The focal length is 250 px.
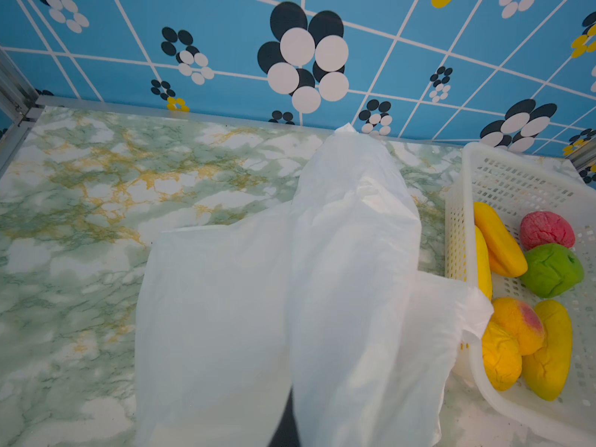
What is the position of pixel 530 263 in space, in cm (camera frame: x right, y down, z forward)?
(36.6, 5.9, 36.9)

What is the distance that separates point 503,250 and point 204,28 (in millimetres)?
542

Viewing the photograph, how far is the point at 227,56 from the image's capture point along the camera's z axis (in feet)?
1.30

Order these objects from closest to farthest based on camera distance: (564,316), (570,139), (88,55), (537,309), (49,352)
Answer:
1. (49,352)
2. (564,316)
3. (537,309)
4. (88,55)
5. (570,139)

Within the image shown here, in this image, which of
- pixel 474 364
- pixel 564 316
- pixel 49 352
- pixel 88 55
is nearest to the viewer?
pixel 474 364

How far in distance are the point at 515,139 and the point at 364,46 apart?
1.481 ft

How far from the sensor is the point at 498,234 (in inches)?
14.38

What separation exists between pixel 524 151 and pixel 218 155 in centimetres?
72.1

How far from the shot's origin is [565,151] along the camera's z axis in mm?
576

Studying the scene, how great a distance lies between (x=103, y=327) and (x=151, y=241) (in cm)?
10.2

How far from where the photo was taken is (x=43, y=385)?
28.3 centimetres

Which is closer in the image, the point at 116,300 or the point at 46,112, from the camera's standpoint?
the point at 116,300

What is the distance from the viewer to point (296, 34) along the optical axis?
1.201 ft

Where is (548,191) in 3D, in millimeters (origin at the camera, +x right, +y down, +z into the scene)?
(430, -50, 394)

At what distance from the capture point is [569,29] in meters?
0.35

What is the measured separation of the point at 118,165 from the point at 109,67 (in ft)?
0.51

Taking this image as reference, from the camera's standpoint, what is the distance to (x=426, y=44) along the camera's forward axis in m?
0.38

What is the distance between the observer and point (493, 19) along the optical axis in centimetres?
34.2

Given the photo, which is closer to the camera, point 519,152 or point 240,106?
point 240,106

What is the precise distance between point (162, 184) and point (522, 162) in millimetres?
571

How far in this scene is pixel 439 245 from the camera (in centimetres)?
41.4

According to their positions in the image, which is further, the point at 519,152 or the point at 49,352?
the point at 519,152

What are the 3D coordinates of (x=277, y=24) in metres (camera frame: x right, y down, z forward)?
(-0.030, -0.275, 0.356)
